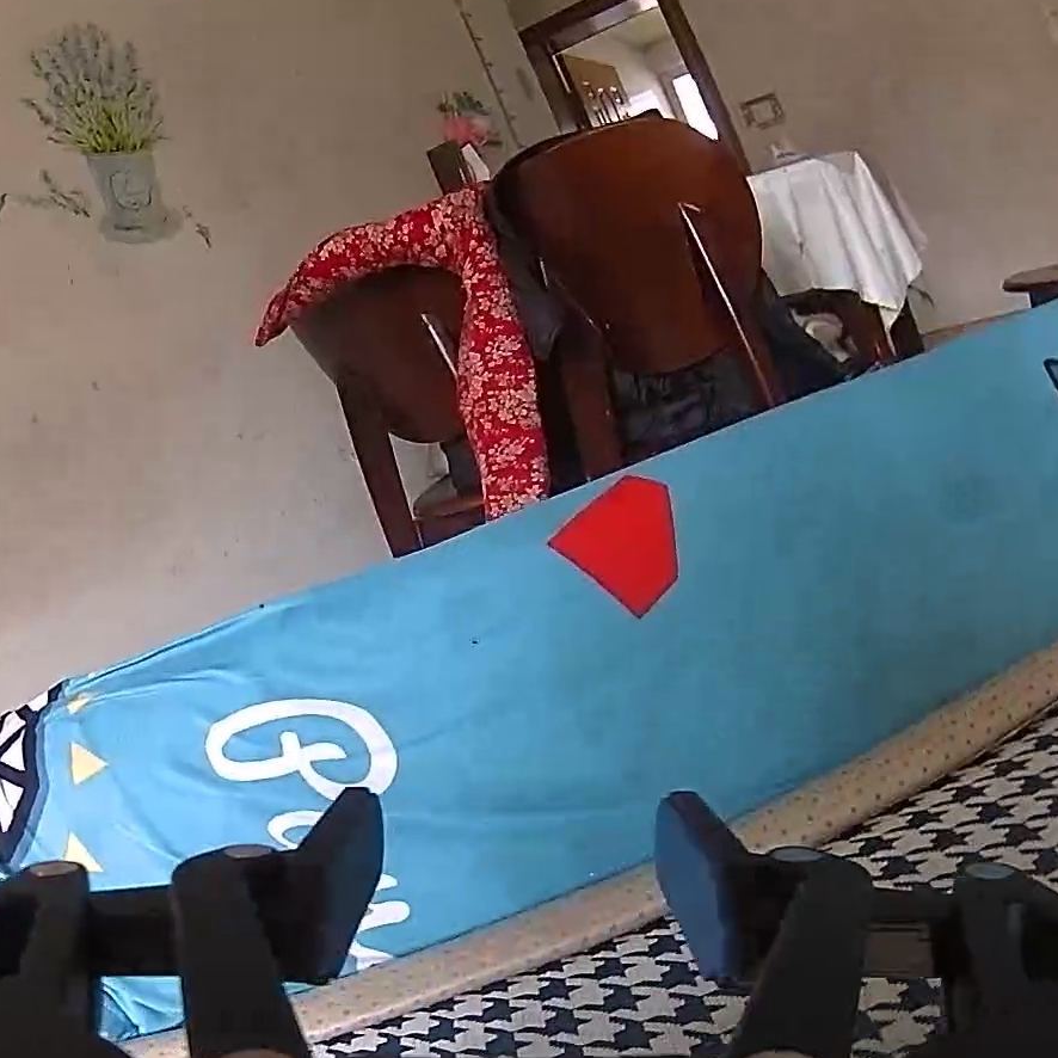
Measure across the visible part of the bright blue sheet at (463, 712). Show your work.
Physical size ~ 16.7 cm
Endpoints: (404, 559), (537, 902)
Apparent size = sqrt((537 - 404)**2 + (902 - 559)**2) = 368 px
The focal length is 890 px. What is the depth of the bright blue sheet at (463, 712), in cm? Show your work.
Distance from the camera = focal length * physical size / apparent size = 890 * 16.7 / 368 = 40.4 cm
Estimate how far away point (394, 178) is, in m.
1.897
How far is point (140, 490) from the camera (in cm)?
123.9
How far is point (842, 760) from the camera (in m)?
0.390
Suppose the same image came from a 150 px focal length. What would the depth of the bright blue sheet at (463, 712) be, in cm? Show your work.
Distance from the camera = focal length * physical size / apparent size = 150 * 16.7 / 368 = 6.8 cm
